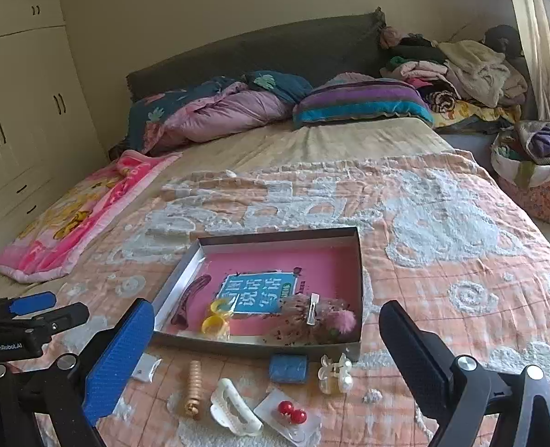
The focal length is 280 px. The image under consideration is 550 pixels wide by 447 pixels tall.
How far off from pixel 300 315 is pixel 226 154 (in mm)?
923

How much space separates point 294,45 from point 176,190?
5.105 ft

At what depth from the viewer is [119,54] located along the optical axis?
2024 mm

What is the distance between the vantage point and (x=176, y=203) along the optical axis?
79.1 centimetres

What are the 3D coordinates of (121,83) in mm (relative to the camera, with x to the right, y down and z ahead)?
(-1471, -1353, 2186)

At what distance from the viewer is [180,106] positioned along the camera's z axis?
1287 mm

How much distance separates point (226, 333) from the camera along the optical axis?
1.162 ft

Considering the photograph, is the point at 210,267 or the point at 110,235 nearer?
the point at 210,267

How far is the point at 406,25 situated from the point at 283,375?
237.7 cm

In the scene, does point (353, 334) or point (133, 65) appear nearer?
point (353, 334)

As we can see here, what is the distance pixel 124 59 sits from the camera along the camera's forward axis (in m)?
2.044

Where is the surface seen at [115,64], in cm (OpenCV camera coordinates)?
(-152.2, -154.0, 207.6)

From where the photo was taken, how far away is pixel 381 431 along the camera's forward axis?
21.4cm

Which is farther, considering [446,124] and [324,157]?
[446,124]

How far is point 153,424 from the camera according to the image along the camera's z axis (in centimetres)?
25.8

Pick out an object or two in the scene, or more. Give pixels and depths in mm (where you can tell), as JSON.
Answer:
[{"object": "pearl clip", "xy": [335, 373], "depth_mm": 266}, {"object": "shallow pink-lined box", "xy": [354, 263]}, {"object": "cloth bag", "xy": [541, 162]}, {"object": "gold beaded clip", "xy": [192, 386], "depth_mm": 286}, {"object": "quilt", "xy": [452, 271], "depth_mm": 362}, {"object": "packet", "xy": [293, 415], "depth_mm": 241}]

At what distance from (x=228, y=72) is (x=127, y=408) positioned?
214.3cm

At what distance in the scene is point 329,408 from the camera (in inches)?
9.98
